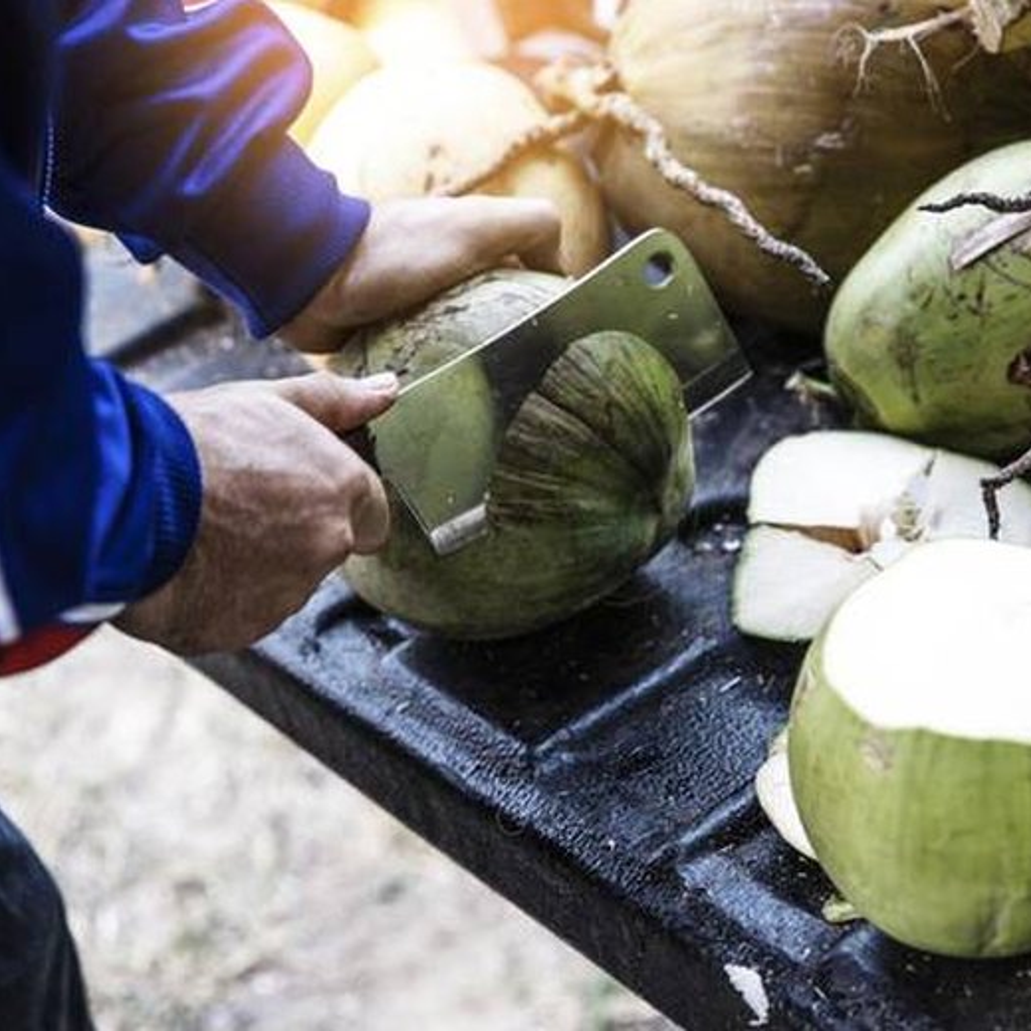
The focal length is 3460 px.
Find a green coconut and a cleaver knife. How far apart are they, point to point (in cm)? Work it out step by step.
Green coconut: pixel (1004, 752), depth ≈ 131.3 cm
Cleaver knife: pixel (518, 365), depth ≈ 154.9 cm
Offset across the image ≈ 24.4 cm
Depth offset = 154.9 - 131.3 = 23.6 cm
Total distance = sqrt(offset across the image^2 + depth offset^2) = sqrt(24.4^2 + 23.6^2) = 33.9 cm
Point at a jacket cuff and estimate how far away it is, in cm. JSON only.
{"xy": [165, 482], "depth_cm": 129.3}
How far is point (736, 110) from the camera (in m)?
1.806
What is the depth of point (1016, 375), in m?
1.660
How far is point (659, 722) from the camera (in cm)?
157.3
